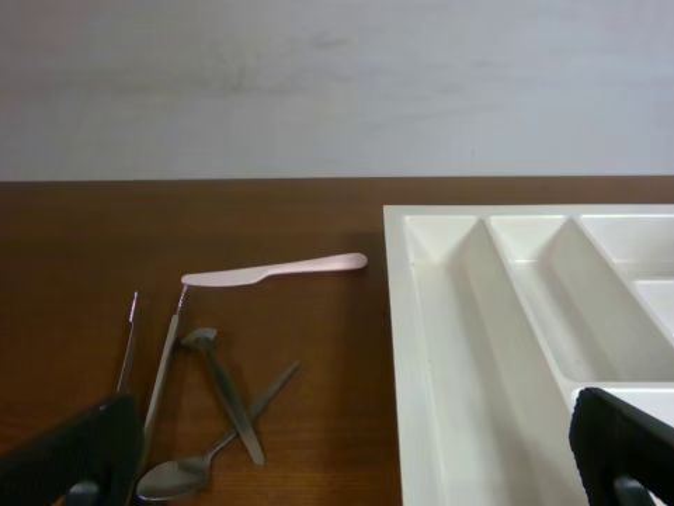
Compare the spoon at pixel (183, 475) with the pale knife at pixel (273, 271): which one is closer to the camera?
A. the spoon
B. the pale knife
A. the spoon
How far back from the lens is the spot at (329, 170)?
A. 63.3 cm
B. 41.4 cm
A. 63.3 cm
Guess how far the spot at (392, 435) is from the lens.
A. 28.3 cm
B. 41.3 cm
A. 28.3 cm
